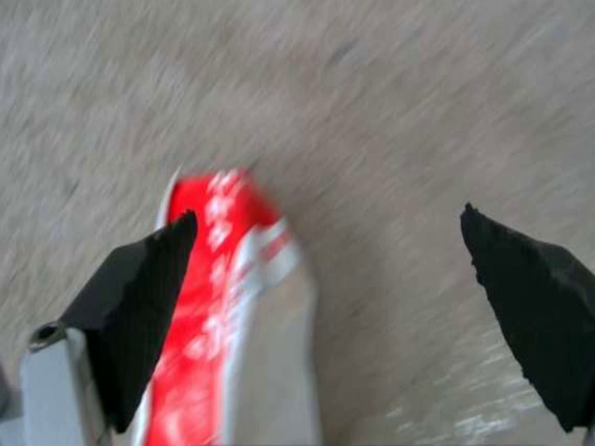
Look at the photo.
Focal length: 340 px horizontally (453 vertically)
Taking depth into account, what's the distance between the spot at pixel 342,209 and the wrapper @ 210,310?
about 3.5 inches
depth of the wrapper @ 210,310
about 7.3 inches
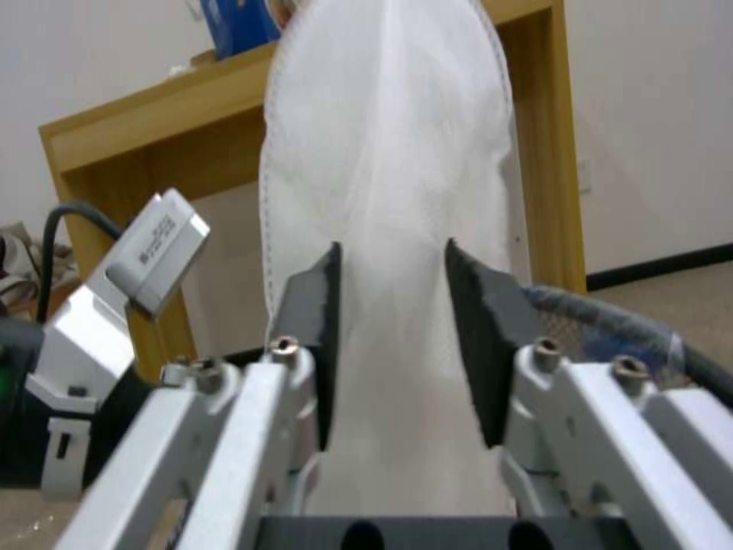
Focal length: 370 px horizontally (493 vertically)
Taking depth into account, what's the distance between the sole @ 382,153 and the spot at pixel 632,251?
about 60.2 inches
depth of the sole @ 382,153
about 5.5 inches
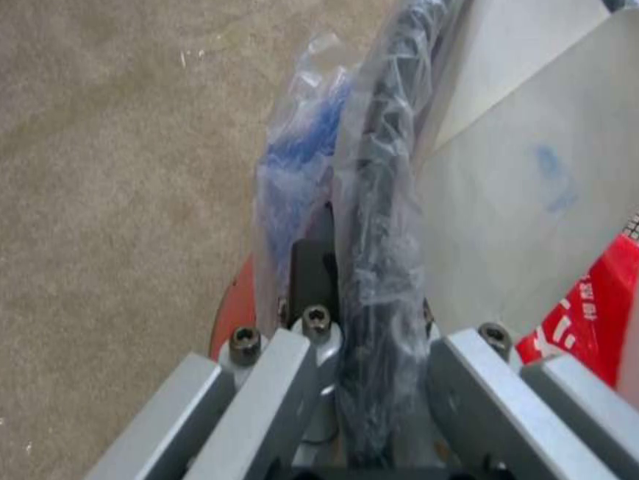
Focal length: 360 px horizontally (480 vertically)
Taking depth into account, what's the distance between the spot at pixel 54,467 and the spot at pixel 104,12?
about 23.6 inches
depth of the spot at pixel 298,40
about 30.9 inches
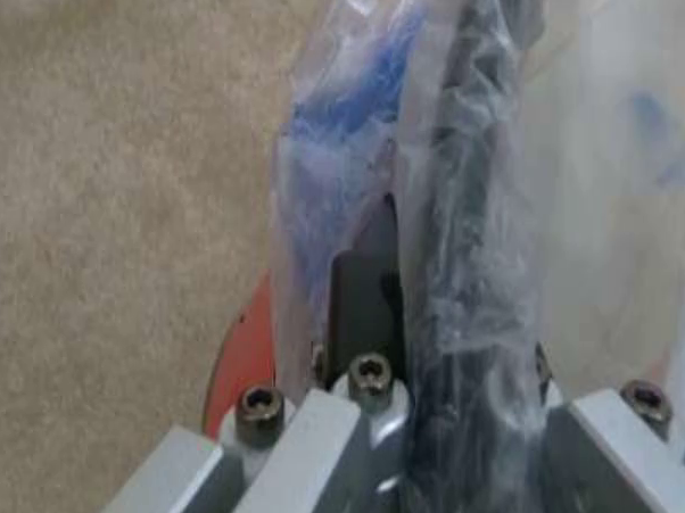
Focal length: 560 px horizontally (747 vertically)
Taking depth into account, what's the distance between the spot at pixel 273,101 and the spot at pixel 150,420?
about 12.1 inches
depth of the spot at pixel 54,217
about 20.4 inches
